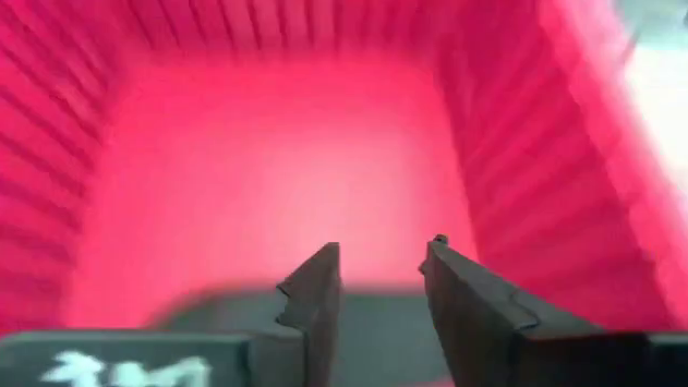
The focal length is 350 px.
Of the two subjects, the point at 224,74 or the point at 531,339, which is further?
the point at 224,74

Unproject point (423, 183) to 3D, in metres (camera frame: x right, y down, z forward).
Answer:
(0.082, -0.010, 0.361)

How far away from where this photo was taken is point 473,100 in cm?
33.9

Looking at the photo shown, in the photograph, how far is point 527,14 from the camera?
0.266 metres

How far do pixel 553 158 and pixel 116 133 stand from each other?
0.413 meters

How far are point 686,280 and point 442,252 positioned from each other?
150mm

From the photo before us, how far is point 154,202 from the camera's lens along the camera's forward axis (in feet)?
1.132

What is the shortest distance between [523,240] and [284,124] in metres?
0.256

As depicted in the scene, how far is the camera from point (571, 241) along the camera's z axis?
22.3 centimetres

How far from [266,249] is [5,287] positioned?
0.186 m

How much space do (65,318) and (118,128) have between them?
194mm

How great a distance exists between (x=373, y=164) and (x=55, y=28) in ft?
1.043

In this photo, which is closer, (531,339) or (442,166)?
(531,339)

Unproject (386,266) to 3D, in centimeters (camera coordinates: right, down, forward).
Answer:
(4.1, 7.0, 33.4)

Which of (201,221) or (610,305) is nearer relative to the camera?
(610,305)

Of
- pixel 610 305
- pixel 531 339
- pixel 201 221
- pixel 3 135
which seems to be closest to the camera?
pixel 531 339

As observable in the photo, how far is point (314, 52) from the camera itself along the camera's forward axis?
1.322ft

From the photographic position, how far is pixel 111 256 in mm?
331

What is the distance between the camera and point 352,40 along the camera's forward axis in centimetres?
39.1

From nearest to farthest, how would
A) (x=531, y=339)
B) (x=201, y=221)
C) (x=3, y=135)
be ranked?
(x=531, y=339)
(x=3, y=135)
(x=201, y=221)

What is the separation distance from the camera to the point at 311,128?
37.9 centimetres

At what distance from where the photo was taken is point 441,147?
0.374m

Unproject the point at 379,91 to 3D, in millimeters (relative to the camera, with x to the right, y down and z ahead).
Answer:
(41, -116, 398)
